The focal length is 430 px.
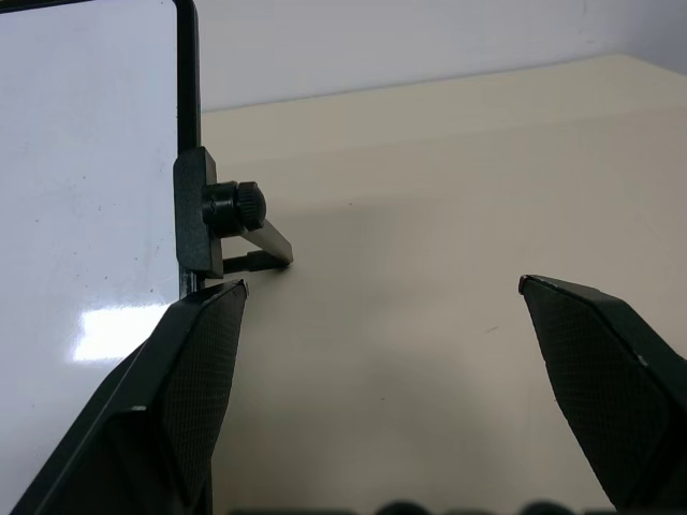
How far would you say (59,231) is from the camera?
12.3 cm

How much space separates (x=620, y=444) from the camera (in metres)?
0.069

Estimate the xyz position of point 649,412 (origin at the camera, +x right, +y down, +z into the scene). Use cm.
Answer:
(4.7, 2.3, 6.3)

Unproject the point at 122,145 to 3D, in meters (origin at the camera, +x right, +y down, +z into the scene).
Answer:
(-0.067, -0.035, 0.131)

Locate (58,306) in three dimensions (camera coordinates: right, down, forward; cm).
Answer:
(-7.6, 1.3, 11.4)

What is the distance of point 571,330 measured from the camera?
0.080 m

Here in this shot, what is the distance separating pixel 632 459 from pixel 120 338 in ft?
0.365

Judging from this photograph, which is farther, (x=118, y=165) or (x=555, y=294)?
(x=118, y=165)

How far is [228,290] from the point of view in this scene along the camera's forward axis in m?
0.092

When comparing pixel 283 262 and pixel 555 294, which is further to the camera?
pixel 283 262

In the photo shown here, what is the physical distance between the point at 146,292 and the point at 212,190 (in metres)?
0.033

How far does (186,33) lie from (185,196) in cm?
6.6

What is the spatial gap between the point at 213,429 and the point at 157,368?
0.077 feet

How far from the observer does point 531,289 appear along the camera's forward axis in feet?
0.334

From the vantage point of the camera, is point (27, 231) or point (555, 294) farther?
point (27, 231)

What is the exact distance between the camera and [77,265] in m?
0.118

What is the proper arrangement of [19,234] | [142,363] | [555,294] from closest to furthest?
[142,363] → [555,294] → [19,234]

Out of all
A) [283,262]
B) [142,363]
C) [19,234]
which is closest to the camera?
[142,363]

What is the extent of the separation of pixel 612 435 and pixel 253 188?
0.100 m

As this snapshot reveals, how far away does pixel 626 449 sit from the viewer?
0.068 metres

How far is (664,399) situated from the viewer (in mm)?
61

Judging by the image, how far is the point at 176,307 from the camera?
3.07 inches
